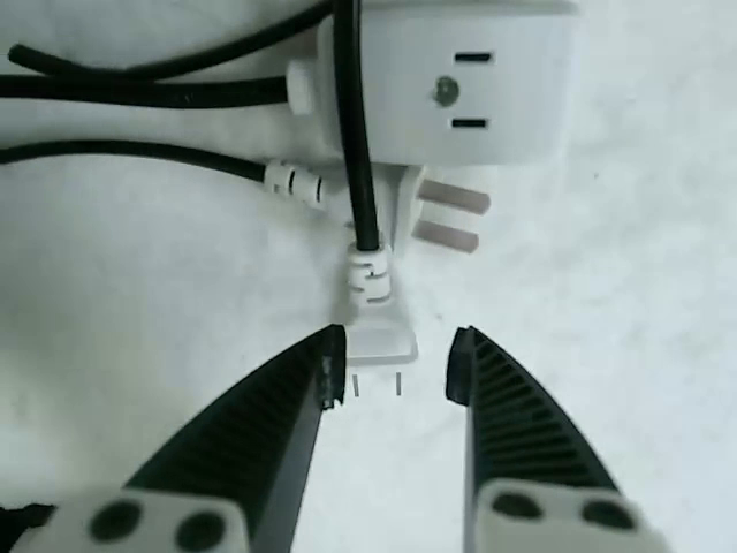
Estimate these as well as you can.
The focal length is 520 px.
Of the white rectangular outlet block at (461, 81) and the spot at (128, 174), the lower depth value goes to the white rectangular outlet block at (461, 81).
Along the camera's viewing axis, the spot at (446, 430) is 17 centimetres out.
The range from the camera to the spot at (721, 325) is 15 centimetres.
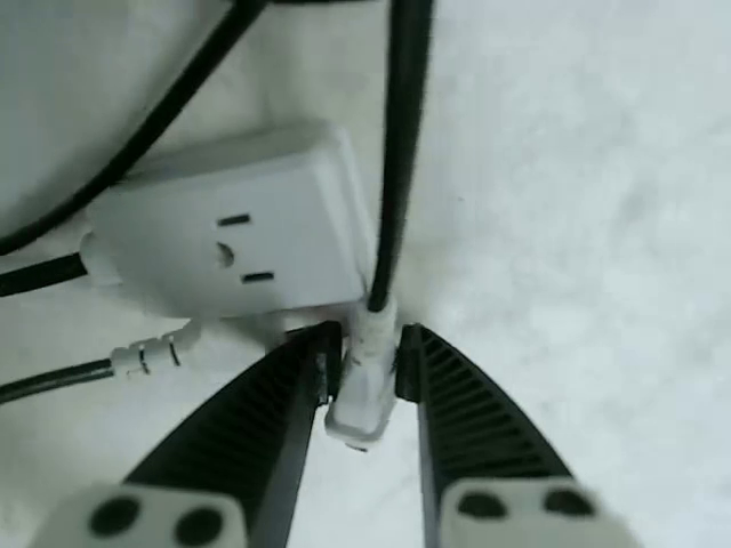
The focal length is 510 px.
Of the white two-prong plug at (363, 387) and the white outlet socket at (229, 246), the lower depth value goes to the white outlet socket.
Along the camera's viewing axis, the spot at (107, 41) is 9 centimetres out.
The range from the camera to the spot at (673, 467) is 15 centimetres.
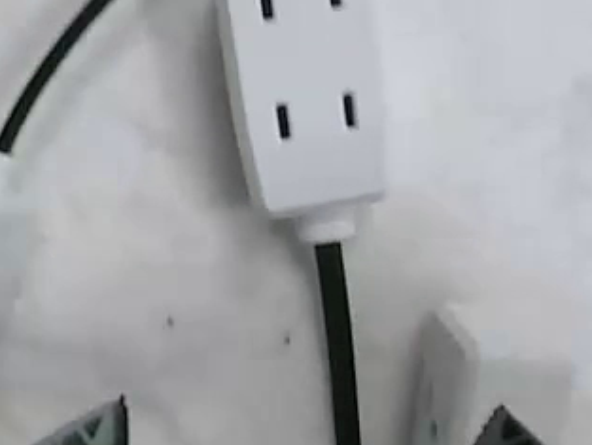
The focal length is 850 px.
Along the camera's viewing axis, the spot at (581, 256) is 18 centimetres out.
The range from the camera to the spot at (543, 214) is 18 centimetres.
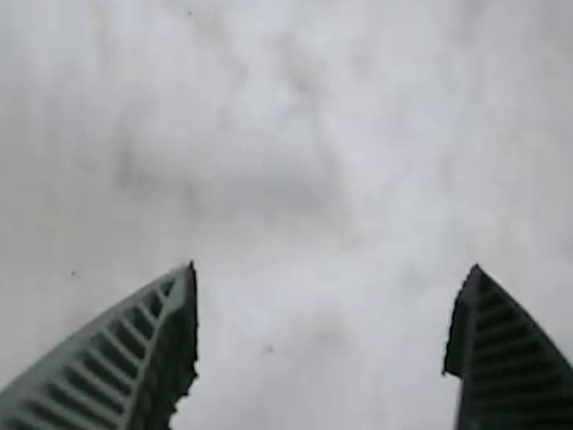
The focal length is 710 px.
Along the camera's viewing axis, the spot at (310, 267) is 16 centimetres out.
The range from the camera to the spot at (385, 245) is 16 centimetres.
